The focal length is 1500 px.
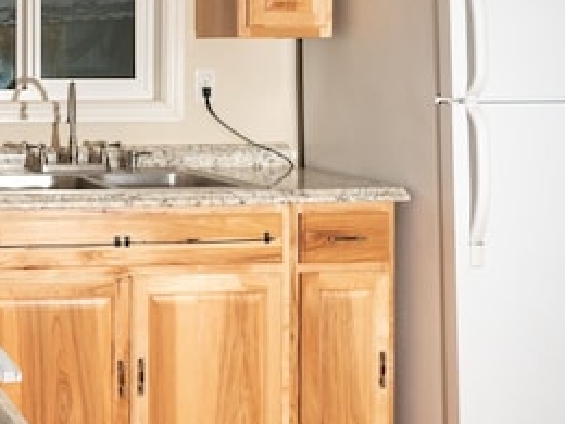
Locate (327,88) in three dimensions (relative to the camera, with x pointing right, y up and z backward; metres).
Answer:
(0.14, 0.39, -4.75)

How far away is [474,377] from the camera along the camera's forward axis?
4046mm

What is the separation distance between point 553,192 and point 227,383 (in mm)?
1023

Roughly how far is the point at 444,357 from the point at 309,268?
0.44 meters

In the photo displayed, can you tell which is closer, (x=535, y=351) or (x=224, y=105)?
(x=535, y=351)

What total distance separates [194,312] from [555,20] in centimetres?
124

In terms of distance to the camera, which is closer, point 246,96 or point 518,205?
point 518,205

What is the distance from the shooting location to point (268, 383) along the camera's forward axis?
421cm

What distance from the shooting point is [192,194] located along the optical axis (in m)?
4.05

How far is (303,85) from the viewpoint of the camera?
4.95m

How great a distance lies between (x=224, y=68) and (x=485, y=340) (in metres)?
1.37

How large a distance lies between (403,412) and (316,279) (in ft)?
1.59

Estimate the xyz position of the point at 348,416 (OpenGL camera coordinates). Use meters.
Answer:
(0.19, -0.58, -4.28)

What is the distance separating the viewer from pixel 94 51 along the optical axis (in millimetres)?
4840

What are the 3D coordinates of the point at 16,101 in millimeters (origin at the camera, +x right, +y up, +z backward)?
(-846, 354, -4718)

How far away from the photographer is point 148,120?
482 cm

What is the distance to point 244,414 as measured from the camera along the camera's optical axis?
4.19 m

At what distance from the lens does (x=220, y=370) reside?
164 inches

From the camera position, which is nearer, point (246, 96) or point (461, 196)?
point (461, 196)

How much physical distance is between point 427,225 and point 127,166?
3.41 ft

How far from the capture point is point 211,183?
15.1 feet
